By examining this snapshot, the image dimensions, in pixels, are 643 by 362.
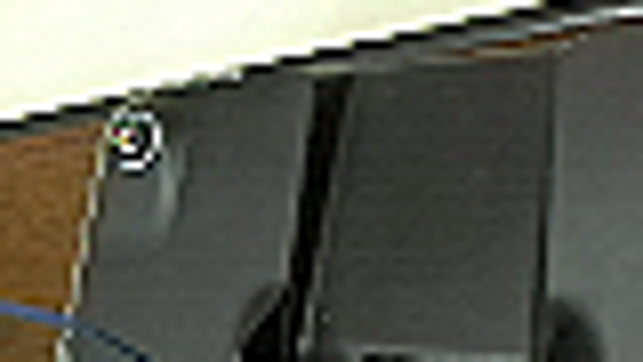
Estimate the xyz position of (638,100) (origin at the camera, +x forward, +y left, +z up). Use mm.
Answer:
(448, -199, 50)

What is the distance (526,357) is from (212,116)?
0.33 m

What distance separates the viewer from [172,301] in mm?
597

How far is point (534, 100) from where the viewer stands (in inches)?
20.83

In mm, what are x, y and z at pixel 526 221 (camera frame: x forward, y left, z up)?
(497, -143, -28)

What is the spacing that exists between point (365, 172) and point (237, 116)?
0.401 feet

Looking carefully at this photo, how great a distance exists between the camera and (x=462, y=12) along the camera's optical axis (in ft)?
2.67

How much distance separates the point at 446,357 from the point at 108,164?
0.35 meters

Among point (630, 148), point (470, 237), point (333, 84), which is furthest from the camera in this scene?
point (333, 84)

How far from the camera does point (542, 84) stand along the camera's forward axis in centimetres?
53.2

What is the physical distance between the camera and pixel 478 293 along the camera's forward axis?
496mm

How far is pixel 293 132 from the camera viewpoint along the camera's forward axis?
583 millimetres

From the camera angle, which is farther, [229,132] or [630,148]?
[229,132]

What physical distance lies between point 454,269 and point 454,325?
0.04 meters

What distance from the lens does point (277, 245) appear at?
558 mm

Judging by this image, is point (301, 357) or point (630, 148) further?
point (301, 357)

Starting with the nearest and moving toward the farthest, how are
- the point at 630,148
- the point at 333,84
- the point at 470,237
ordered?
the point at 630,148 → the point at 470,237 → the point at 333,84

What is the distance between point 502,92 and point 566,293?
17.8cm

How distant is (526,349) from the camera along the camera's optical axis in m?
0.46

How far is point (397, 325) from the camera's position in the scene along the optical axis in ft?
1.70

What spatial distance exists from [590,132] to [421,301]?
165 mm

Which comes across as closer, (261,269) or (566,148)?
(566,148)

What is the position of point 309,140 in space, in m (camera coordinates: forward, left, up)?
(0.577, 0.008, 0.031)
